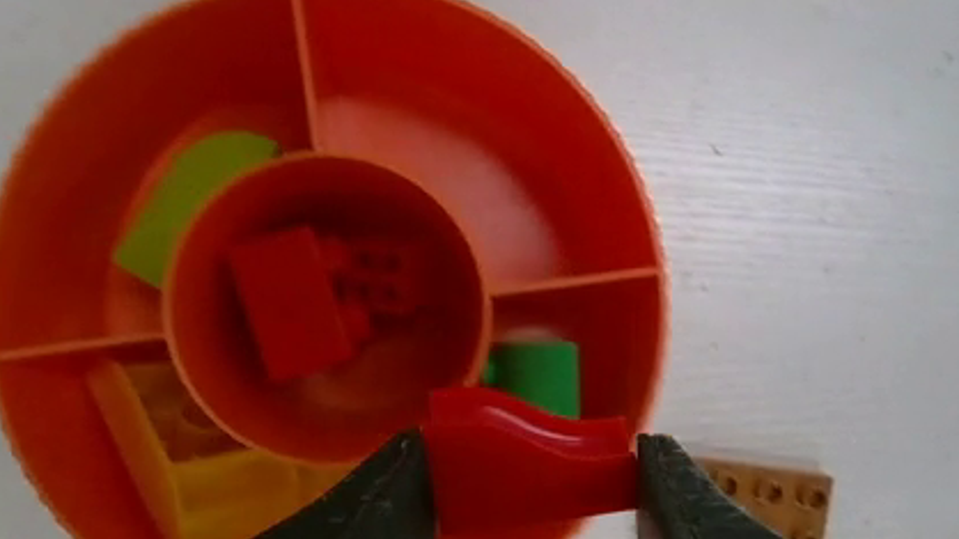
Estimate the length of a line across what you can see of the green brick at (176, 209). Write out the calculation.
Physical size ≈ 4.6 cm
Opposite edges: (126, 269), (246, 130)
Size in the image = sqrt((246 - 126)^2 + (269 - 130)^2) = 184 px
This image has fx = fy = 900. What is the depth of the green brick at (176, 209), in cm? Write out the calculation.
Distance from the camera = focal length * physical size / size in the image = 900 * 4.6 / 184 = 22.5 cm
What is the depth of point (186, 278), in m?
0.17
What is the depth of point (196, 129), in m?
0.25
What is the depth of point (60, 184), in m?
0.21
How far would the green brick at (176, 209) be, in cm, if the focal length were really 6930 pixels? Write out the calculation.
Distance from the camera = focal length * physical size / size in the image = 6930 * 4.6 / 184 = 173.2 cm
